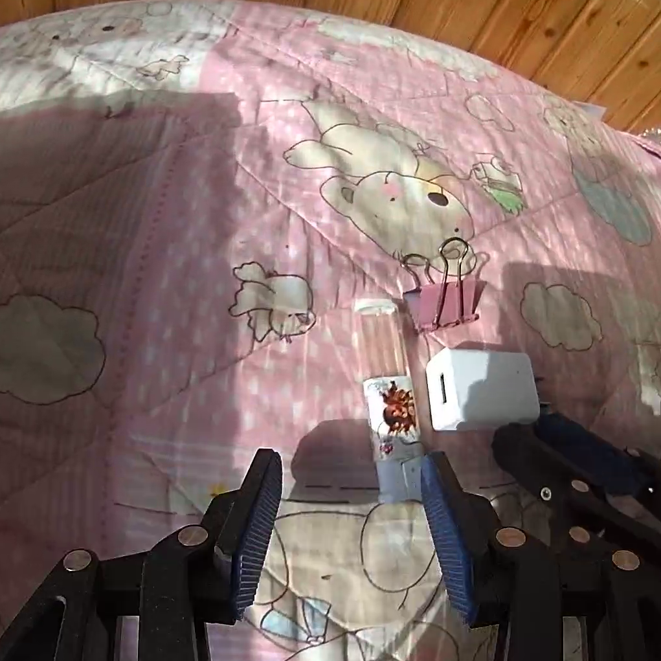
(1) right or left: to end up in the horizontal centre of the frame, which way does the white USB charger move?
Solution: left
(2) With fingers that open to 72 millimeters, is the white USB charger narrow enough for the gripper to close around it? Answer yes or no.
Solution: yes
(3) The camera is staying still. Which way should the pink binder clip move so it's centred from side to side in the photo?
Solution: left
